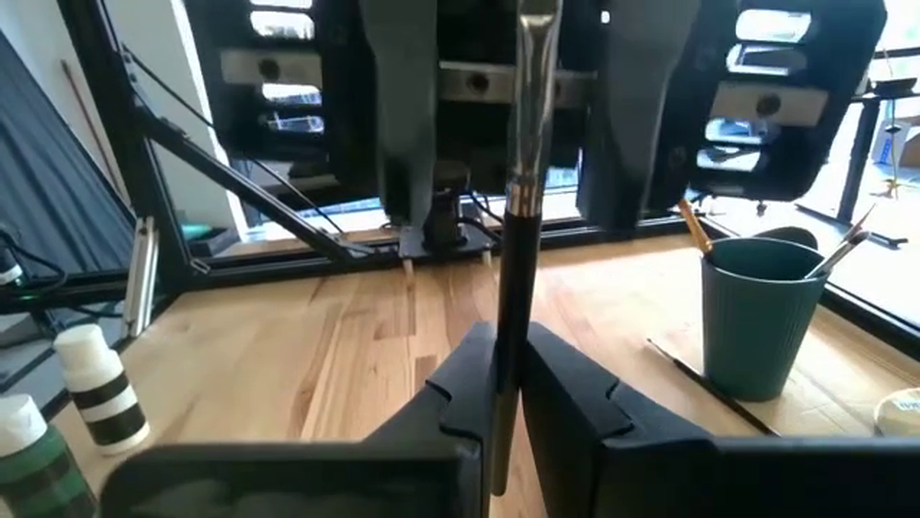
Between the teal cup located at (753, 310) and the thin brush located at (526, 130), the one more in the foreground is the thin brush.
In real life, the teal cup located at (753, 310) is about 12.4cm long.
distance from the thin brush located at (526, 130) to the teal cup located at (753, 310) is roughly 30.4cm
